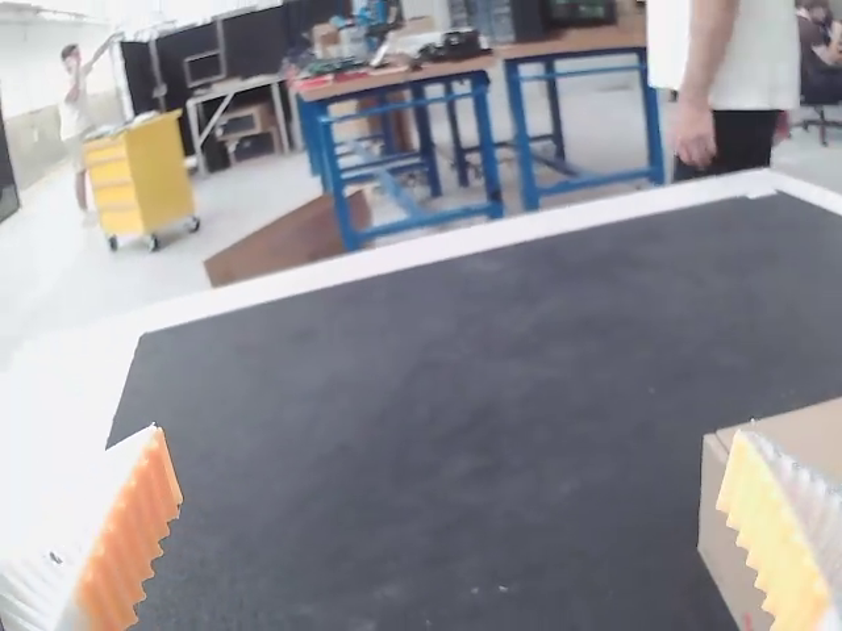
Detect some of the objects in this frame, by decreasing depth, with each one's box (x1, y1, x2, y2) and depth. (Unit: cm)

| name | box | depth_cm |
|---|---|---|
| computer monitor | [183, 50, 226, 88] | 728.1 |
| cardboard box | [312, 22, 341, 58] | 592.0 |
| black office chair | [799, 72, 842, 147] | 466.1 |
| yellow tool cabinet | [84, 110, 200, 251] | 448.0 |
| blue workbench | [496, 22, 666, 210] | 410.0 |
| cardboard box | [393, 16, 435, 37] | 394.8 |
| cardboard box | [204, 191, 372, 288] | 312.1 |
| cardboard box | [699, 400, 842, 631] | 33.5 |

